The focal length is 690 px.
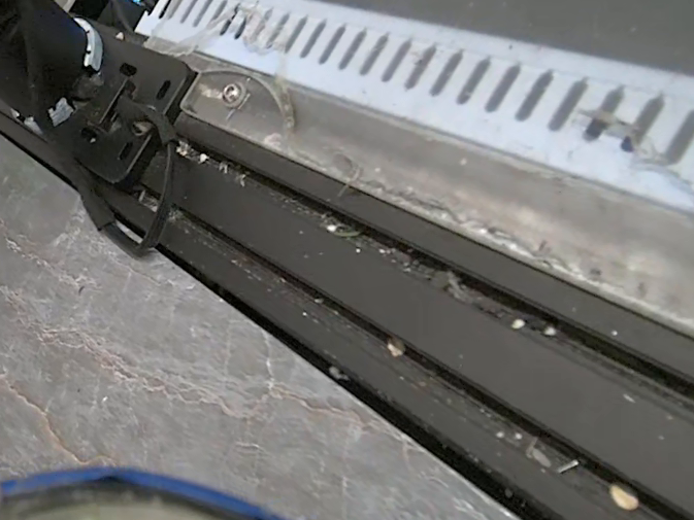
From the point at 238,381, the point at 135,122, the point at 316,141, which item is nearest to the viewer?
the point at 238,381

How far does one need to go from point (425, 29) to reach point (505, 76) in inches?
1.63

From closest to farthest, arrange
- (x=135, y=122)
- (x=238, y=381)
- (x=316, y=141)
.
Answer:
(x=238, y=381), (x=316, y=141), (x=135, y=122)

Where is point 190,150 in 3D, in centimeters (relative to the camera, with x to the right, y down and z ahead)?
(-7.8, -5.2, 34.6)

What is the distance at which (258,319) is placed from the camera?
0.981 ft

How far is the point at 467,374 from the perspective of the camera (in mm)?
255

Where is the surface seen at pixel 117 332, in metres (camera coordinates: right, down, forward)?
(-0.107, 0.033, 0.317)

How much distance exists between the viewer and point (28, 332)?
13.41 inches

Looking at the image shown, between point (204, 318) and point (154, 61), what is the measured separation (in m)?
0.141

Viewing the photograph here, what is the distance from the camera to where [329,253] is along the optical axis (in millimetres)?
289

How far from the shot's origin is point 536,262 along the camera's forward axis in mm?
259

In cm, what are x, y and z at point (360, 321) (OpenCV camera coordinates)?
(0.2, 2.1, 27.9)

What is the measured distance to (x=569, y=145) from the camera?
267 mm

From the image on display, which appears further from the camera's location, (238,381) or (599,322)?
(238,381)

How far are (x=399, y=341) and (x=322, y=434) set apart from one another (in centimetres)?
4.2

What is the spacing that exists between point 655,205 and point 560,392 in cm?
6.0

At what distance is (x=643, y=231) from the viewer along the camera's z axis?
25.0 centimetres

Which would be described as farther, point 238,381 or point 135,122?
point 135,122

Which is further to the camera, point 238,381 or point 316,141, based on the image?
point 316,141

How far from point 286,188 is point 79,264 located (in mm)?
117

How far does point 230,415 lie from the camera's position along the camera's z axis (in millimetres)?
280

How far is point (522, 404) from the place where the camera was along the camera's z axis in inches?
9.71

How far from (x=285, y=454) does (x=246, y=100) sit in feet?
0.504
